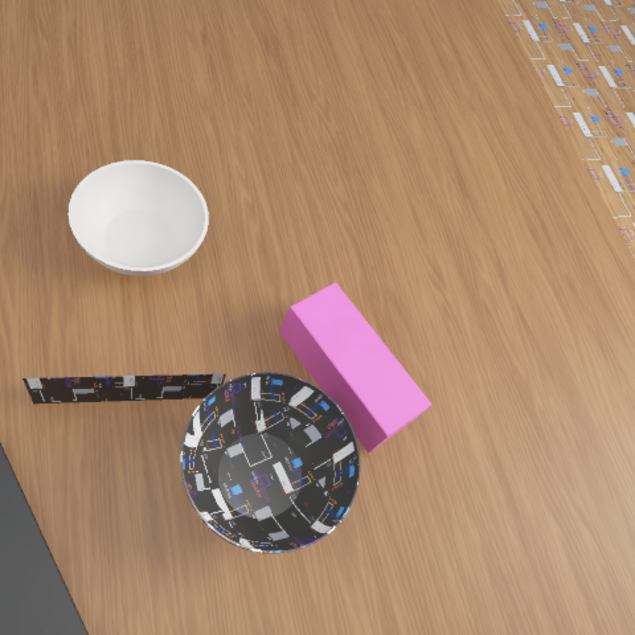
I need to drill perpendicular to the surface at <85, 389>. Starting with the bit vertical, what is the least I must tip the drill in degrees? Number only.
90
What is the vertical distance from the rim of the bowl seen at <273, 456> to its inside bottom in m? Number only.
0.052
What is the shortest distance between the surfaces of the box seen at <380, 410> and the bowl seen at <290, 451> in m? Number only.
0.025
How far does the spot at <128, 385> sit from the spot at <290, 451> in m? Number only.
0.134
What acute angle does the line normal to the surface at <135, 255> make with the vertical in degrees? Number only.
1
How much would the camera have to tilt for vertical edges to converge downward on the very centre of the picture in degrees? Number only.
32
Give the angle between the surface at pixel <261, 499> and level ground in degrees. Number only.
0
